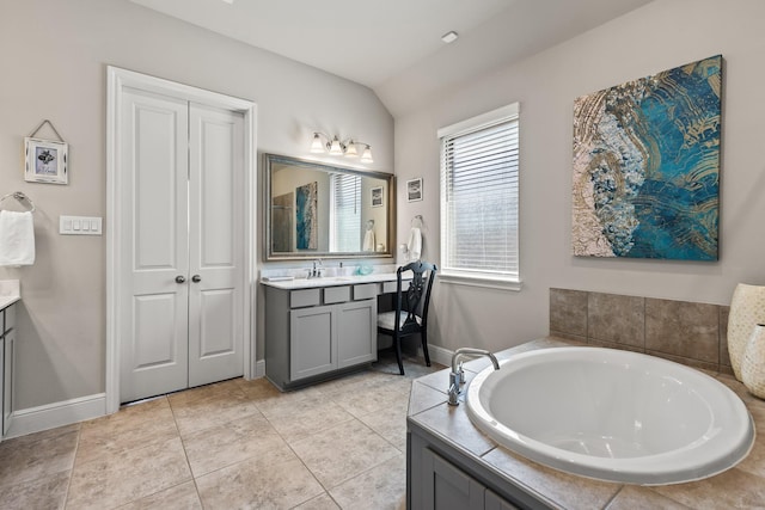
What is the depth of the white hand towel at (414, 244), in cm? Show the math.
Edges: (415, 227), (414, 261)
Physical size ≈ 33.9 cm
Size in pixels = √((415 − 414)² + (261 − 227)²) = 34 px
Focal length ≈ 360 px
Depth = focal length × physical size ÷ size in pixels = 360 × 33.9 ÷ 34 = 358.9 cm
